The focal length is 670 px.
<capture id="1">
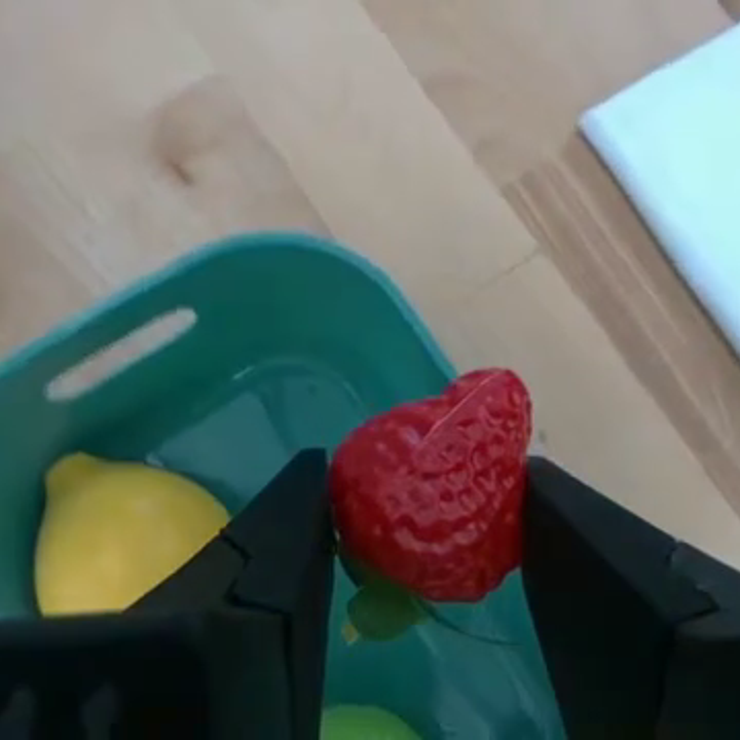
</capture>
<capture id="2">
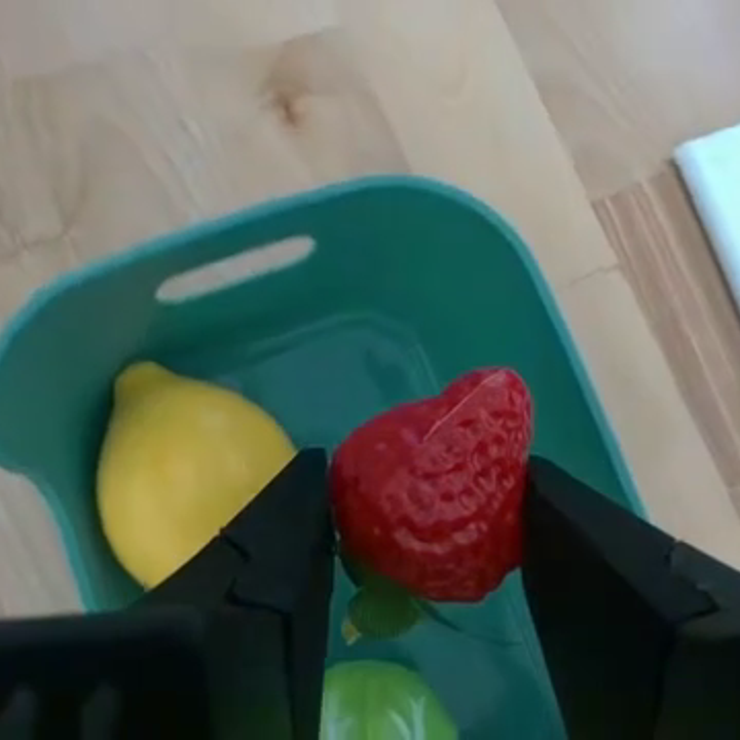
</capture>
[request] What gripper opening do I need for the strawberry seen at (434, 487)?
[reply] It measures about 28 mm.
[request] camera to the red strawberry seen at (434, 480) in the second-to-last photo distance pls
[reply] Close to 93 mm.
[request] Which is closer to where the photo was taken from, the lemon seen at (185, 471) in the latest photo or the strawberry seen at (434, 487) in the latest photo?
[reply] The strawberry is nearer.
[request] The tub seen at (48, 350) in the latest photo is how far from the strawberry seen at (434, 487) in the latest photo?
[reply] ~75 mm
